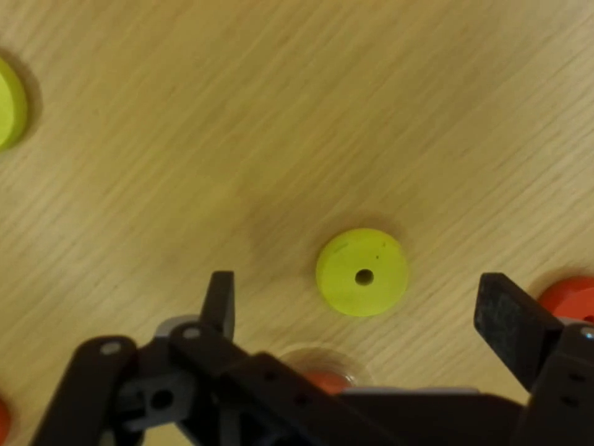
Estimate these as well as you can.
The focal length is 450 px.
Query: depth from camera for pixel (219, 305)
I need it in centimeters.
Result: 13.0 cm
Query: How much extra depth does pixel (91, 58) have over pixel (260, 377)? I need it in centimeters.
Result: 6.1 cm
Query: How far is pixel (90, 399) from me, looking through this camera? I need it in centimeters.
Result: 8.8 cm
